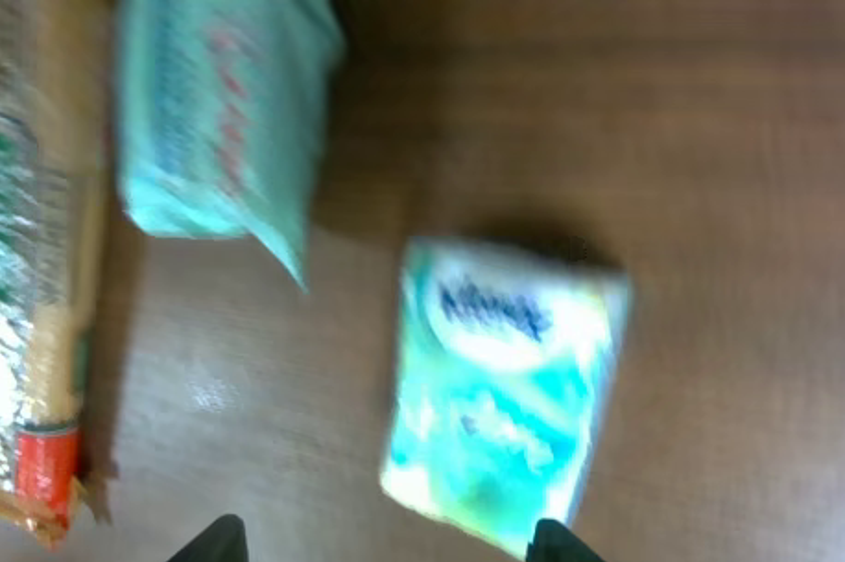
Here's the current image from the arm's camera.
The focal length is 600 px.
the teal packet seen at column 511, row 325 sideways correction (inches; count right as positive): 1.2
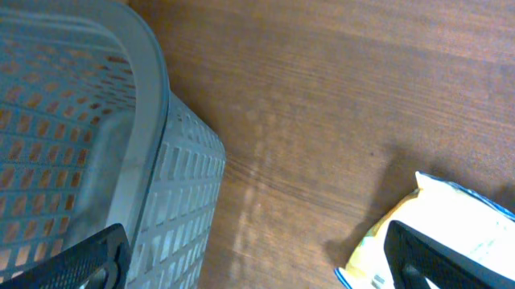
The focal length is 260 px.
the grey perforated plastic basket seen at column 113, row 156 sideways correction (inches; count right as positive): -9.6
